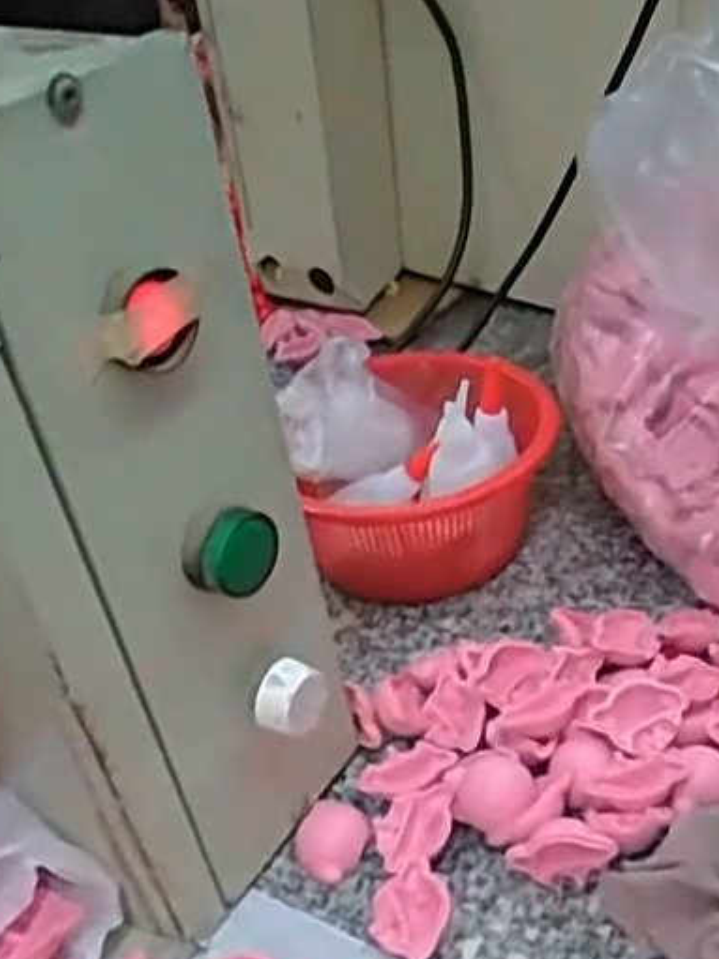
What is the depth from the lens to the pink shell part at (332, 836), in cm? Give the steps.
Edges: (349, 803), (312, 878)
True size parallel to the image plane ≈ 3.2 cm
Apparent size = √((349 − 312)² + (878 − 803)²) = 84 px
Focal length ≈ 1120 px
Depth = focal length × true size ÷ apparent size = 1120 × 3.2 ÷ 84 = 42.7 cm
